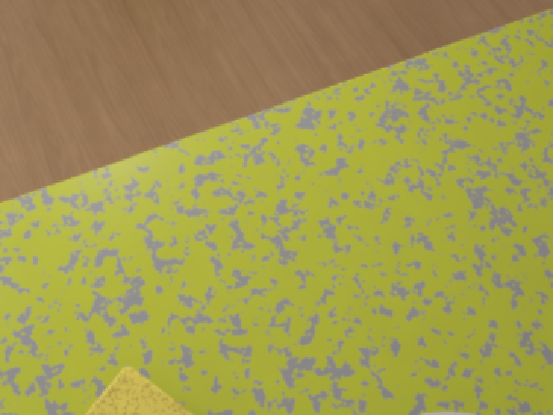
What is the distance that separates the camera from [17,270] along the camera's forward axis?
35.3cm

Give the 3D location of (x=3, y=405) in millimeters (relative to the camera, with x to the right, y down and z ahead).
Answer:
(-163, 118, 312)

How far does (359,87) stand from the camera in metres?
0.468

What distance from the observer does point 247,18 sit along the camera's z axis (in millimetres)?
1347

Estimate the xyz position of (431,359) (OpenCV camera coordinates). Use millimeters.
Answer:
(98, 98, 368)

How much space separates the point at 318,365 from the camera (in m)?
0.354

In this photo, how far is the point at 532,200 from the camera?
439 mm

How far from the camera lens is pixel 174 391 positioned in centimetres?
33.2

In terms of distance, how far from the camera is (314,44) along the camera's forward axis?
133.6 centimetres

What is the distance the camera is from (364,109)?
45.8 cm

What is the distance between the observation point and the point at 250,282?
37.4 centimetres
